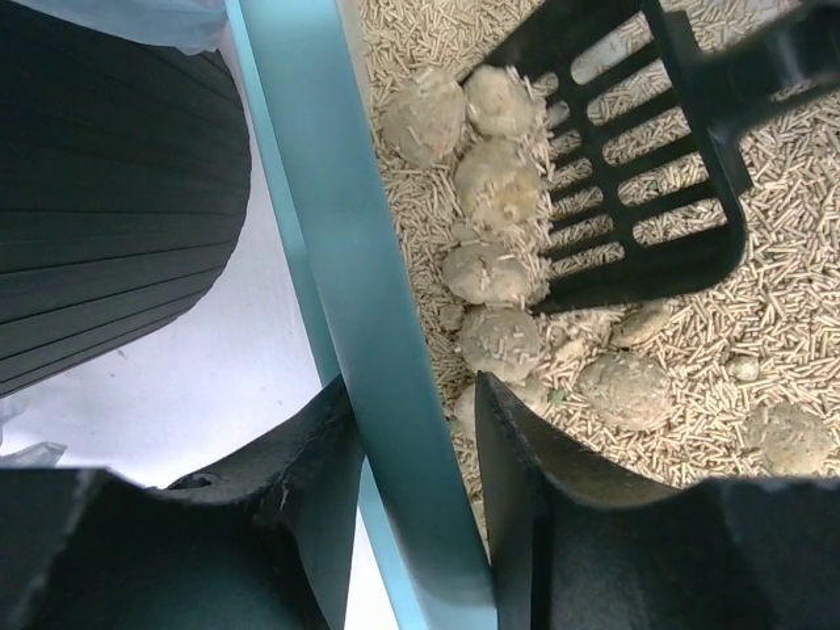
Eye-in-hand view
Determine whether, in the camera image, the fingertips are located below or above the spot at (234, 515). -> In the camera image, the fingertips are above the spot at (234, 515).
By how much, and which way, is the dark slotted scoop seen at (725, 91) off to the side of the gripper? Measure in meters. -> Roughly 0.077 m right for the dark slotted scoop seen at (725, 91).
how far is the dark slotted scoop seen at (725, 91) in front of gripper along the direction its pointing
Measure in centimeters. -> 4.7 cm.
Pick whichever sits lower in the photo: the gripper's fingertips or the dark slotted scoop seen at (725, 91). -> The gripper's fingertips are lower in the photo.
